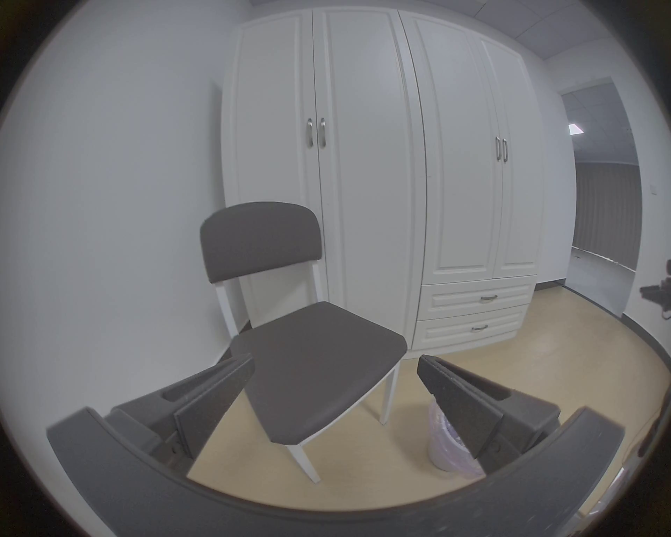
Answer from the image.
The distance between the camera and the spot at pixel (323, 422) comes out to 25.6 cm.
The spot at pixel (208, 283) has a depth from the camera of 80.3 cm.
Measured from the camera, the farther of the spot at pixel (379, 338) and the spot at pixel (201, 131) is the spot at pixel (201, 131).
